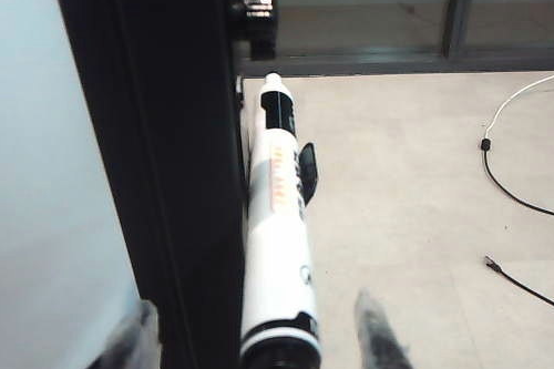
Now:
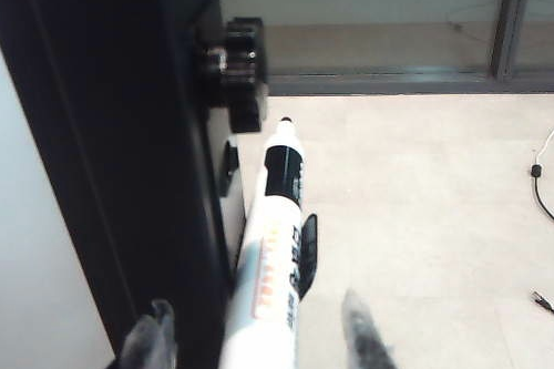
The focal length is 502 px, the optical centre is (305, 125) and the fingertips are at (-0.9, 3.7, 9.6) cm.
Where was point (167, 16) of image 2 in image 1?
out of view
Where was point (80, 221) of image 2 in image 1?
[115, 152]
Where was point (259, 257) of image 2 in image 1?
[270, 172]
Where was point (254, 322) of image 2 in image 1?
[274, 215]
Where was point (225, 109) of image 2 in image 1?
[247, 41]
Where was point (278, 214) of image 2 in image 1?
[280, 141]
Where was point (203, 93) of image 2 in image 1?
[229, 29]
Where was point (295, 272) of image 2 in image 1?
[300, 183]
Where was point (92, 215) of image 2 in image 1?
[132, 137]
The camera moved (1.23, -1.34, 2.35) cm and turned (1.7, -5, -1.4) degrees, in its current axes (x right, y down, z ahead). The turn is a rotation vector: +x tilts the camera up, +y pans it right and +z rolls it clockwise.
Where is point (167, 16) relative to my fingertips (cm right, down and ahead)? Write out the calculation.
In image 1: out of view, so can't triangulate
Estimated depth: about 7.6 cm
Right of the camera = (x - centre x) * depth / focal length = (167 - 305) * 7.6 / 502 = -2.1 cm
Down from the camera = (y - centre y) * depth / focal length = (16 - 125) * 7.6 / 502 = -1.7 cm
From the fingertips = (right, down, depth) - fingertips = (-2.1, -1.7, 7.6) - (-0.9, 3.7, 9.6) = (-1.2, -5.4, -2.0) cm
Is that point where the fingertips would close? no
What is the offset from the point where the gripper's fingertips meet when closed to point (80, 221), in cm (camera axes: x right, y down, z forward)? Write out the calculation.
In image 1: (115, 152)
Lens distortion: small
With the camera's turn undone = (115, 152) rotated by (-1.7, 5, 1.4) degrees = (163, 162)
Disparity in x = 163 - 80 = 83 px
Pixels from centre = 163 - 305 = -142 px
Depth = (focal length * move right - pixels from centre * move ahead) / disparity = (502 * 1.23 - (-142) * 2.35) / 83 = (617.46 - (-333.7)) / 83 = 951.16 / 83 = 11.5 cm
Right of the camera = (x - centre x) * depth / focal length = (80 - 305) * 11.5 / 502 = -5.2 cm
Down from the camera = (y - centre y) * depth / focal length = (221 - 125) * 11.5 / 502 = 2.2 cm
From the fingertips = (right, down, depth) - fingertips = (-5.2, 2.2, 11.5) - (-0.9, 3.7, 9.6) = (-4.3, -1.5, 1.9) cm
Is that point where the fingertips would close? no
